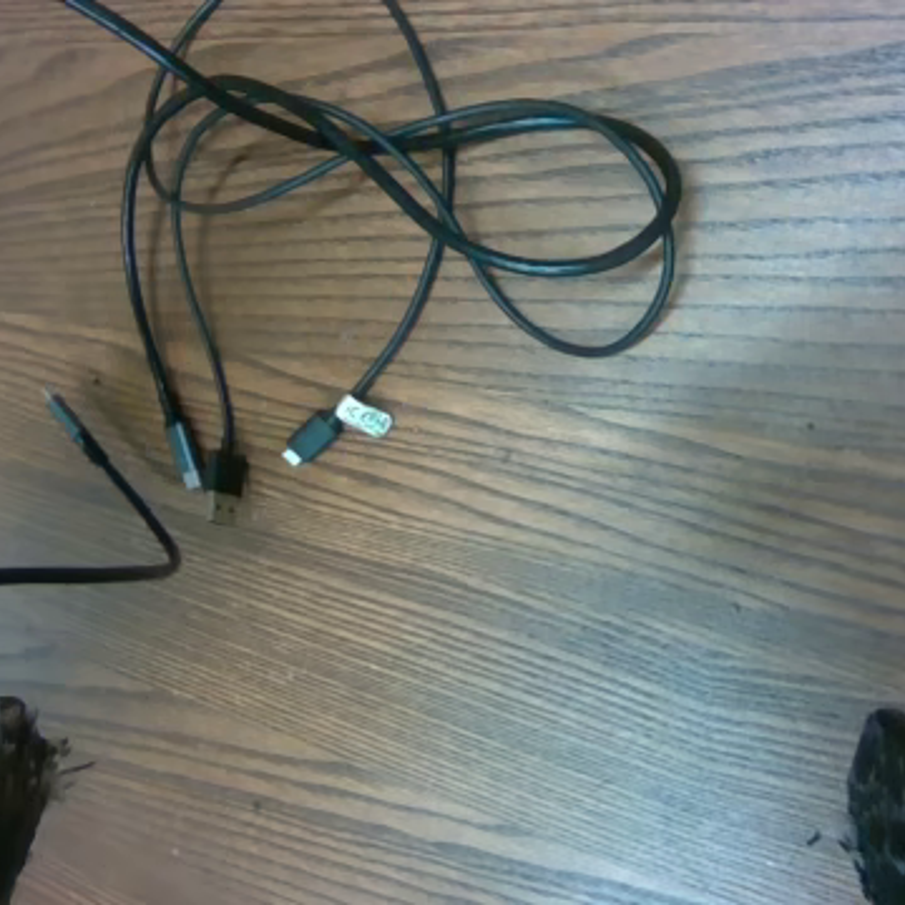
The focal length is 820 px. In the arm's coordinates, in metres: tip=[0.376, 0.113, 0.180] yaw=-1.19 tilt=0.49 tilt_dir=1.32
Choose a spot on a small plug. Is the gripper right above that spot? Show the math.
Small plug: pixel (312, 438)
Where the gripper would land: (691, 478)
Gap right in the image ≈ -0.143 m
Gap up in the image ≈ 0.006 m
Image right, in the arm's axes = (cos(yaw), sin(yaw)) = (cos(-1.19), sin(-1.19)) = (0.372, -0.928)
Image up, in the arm's axes = (-sin(yaw), cos(yaw)) = (0.928, 0.372)
Move = gap right · image right + gap up · image up = -0.143 · (0.372, -0.928) + 0.006 · (0.928, 0.372) = (-0.048, 0.135) m
Goal = tip + move = (0.376, 0.113) + (-0.048, 0.135) = (0.328, 0.248) m
Distance to move = √((-0.048)² + 0.135²) = 0.143 m
Lined up (within 0.02 m)? 0.143 ≥ 0.02, so no
